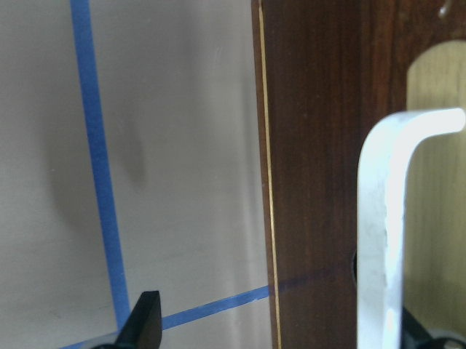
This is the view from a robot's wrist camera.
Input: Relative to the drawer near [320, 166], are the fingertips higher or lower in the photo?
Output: Lower
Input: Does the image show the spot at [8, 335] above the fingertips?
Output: No
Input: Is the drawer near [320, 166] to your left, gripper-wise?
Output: No
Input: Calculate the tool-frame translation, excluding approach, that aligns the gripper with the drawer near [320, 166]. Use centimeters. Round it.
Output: Right 4 cm; up 6 cm
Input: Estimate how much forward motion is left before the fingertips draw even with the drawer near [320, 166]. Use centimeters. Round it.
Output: About 4 cm
